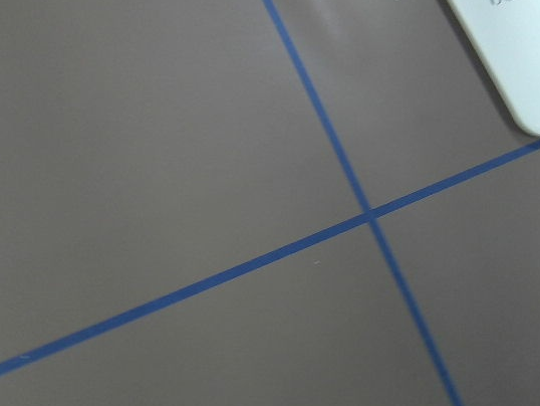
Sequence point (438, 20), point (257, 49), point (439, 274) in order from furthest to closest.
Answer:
point (438, 20), point (257, 49), point (439, 274)

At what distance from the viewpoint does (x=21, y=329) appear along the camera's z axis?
404 millimetres

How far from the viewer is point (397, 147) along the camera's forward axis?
506mm

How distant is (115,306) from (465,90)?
0.44 metres

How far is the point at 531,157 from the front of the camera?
52.9 cm

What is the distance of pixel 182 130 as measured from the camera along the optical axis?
1.558ft

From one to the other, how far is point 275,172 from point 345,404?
0.759 feet

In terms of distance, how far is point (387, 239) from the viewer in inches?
18.70

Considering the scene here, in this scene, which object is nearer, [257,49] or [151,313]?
[151,313]

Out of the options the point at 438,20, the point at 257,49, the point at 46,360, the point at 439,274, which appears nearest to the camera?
the point at 46,360

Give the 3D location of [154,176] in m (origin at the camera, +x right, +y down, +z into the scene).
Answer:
(-0.112, -0.026, 0.458)

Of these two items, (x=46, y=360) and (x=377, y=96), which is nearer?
(x=46, y=360)

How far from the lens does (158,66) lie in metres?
0.49

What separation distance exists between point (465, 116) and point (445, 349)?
0.26 meters

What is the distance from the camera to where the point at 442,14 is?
1.854ft

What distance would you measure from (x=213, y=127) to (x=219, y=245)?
12.3 centimetres

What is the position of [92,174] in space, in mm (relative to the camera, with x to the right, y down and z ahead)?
(-167, -27, 450)

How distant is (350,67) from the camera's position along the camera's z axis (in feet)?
1.72

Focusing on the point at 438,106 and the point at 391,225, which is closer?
the point at 391,225

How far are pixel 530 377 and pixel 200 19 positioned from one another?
507mm

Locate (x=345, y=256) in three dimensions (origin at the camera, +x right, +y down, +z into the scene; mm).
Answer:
(76, 54, 463)

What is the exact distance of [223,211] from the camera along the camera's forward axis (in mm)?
458

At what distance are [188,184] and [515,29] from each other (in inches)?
17.74
